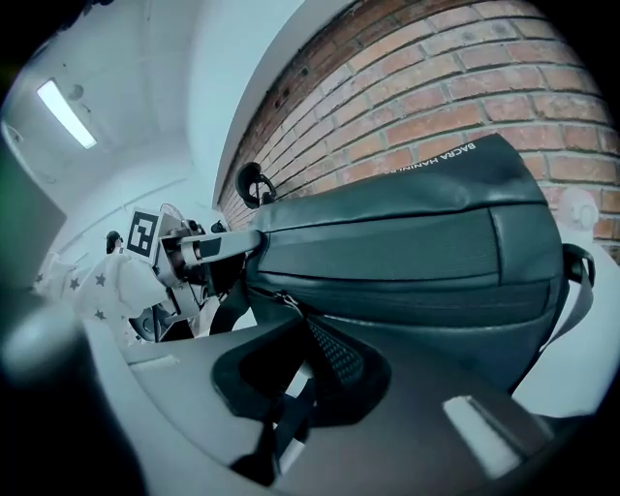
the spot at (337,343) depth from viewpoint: 71 mm.
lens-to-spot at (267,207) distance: 199 mm.
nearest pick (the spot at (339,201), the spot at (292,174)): The spot at (339,201).
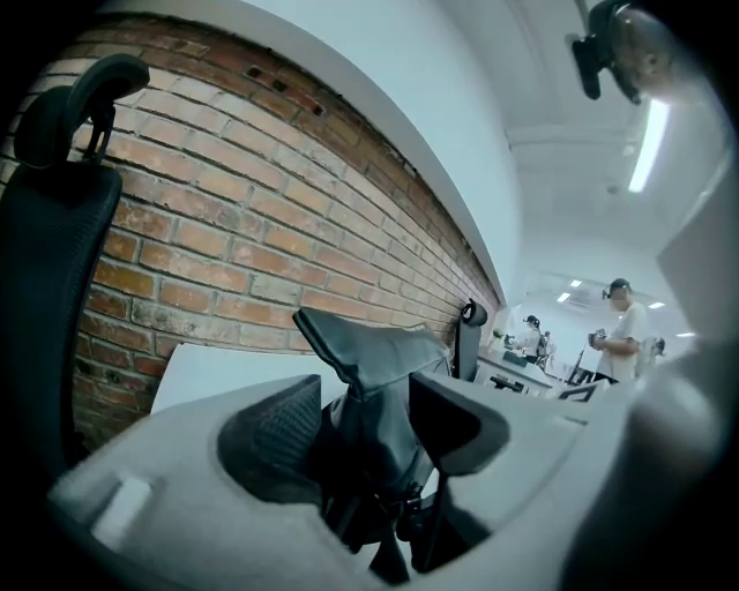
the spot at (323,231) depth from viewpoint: 418 mm.
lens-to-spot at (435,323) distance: 930 mm.
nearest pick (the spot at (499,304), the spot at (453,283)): The spot at (453,283).
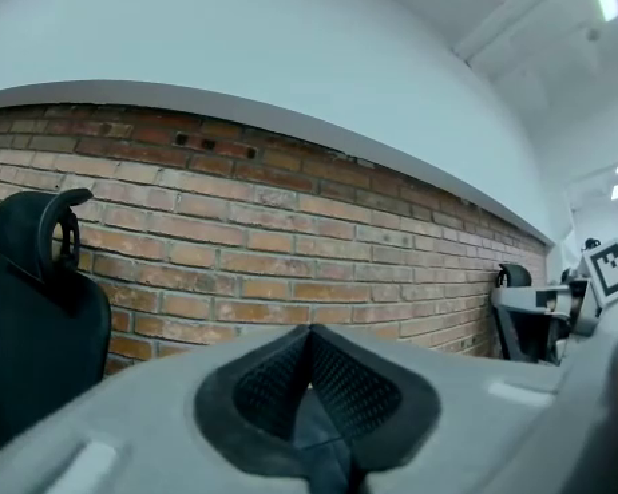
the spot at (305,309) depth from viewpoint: 505 mm.
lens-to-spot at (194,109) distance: 393 mm.
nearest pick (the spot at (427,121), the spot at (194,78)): The spot at (194,78).
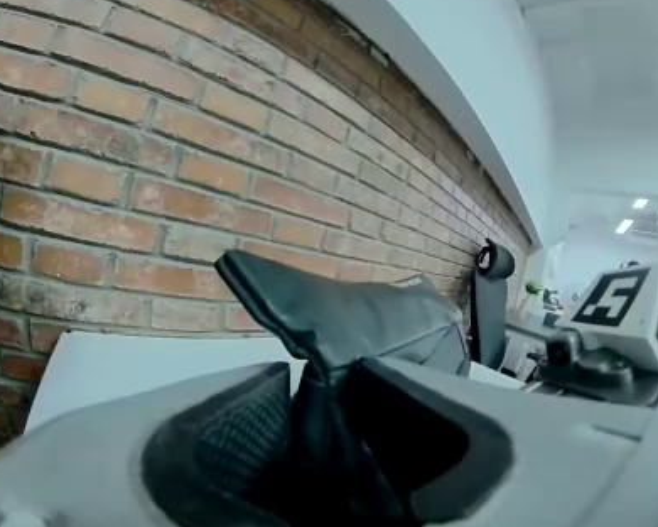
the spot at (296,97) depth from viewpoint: 416 mm.
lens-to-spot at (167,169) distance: 320 mm.
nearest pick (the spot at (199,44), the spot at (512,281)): The spot at (199,44).
